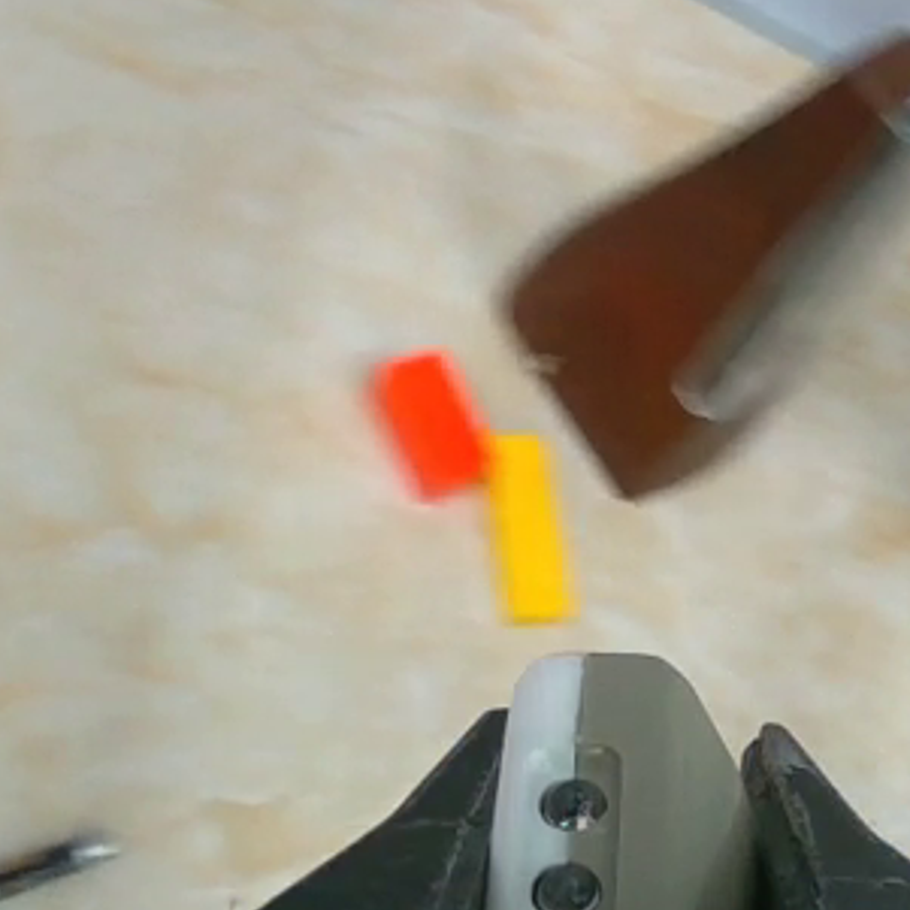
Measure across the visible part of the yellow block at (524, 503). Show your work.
Real span ≈ 7.5 cm
Endpoints: (515, 436), (541, 622)
Span in the image = √((541 - 515)² + (622 - 436)²) = 188 px
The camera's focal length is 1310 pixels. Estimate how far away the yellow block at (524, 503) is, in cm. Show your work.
Depth = focal length × real span / span in the image = 1310 × 7.5 / 188 = 52.3 cm
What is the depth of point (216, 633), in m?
0.455
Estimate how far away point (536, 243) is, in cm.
57.0
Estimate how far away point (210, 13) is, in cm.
53.2
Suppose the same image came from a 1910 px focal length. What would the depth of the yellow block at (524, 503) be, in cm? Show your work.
Depth = focal length × real span / span in the image = 1910 × 7.5 / 188 = 76.2 cm
